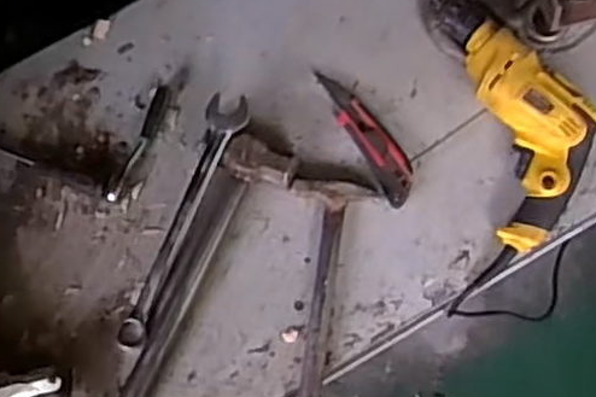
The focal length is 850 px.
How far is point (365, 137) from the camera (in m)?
0.943
